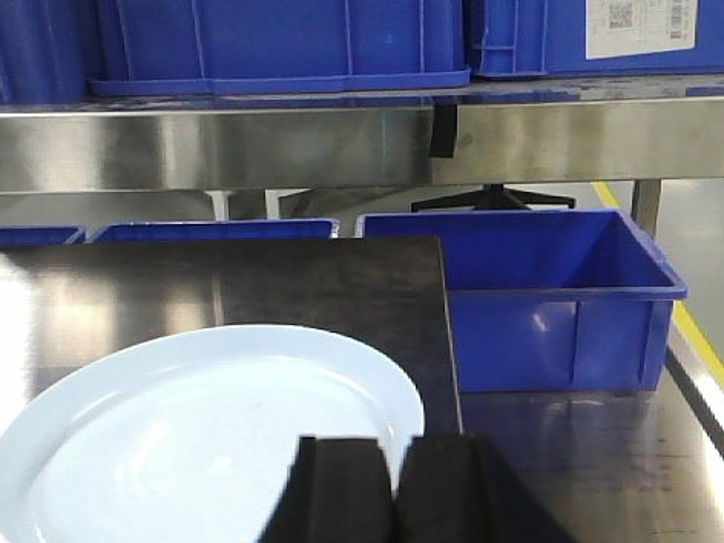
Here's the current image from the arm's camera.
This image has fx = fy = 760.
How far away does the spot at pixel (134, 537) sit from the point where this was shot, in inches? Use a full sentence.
The estimated depth of the spot at pixel (134, 537) from the camera is 12.2 in.

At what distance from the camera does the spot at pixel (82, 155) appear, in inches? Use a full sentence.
The estimated depth of the spot at pixel (82, 155) from the camera is 22.6 in.

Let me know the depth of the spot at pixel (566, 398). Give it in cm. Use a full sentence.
The camera sees the spot at pixel (566, 398) at a depth of 111.3 cm.

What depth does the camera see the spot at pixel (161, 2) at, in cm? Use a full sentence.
The camera sees the spot at pixel (161, 2) at a depth of 70.8 cm.

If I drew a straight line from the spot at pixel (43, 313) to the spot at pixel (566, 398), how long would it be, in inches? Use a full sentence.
Between the spot at pixel (43, 313) and the spot at pixel (566, 398), the distance is 31.9 in.

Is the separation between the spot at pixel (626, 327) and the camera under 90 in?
Yep

